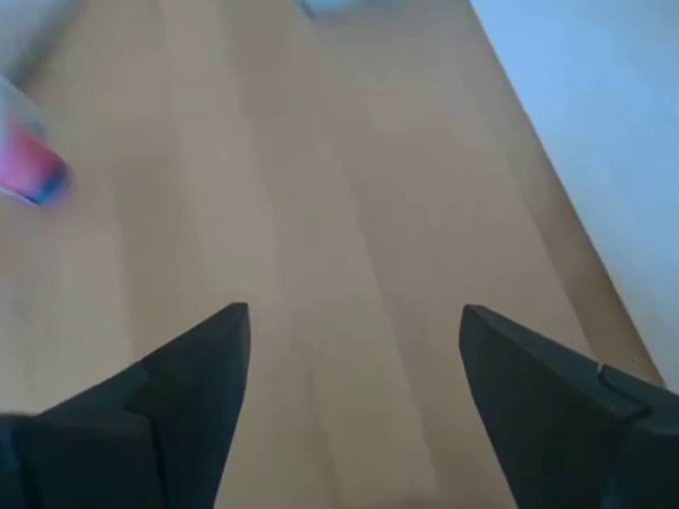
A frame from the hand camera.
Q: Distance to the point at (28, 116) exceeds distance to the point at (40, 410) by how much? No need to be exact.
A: 5 centimeters
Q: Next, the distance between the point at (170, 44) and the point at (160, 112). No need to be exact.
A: 6 centimeters
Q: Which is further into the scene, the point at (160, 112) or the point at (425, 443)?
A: the point at (160, 112)
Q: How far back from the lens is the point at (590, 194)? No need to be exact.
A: 25 centimeters
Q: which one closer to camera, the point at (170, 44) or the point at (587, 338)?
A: the point at (587, 338)
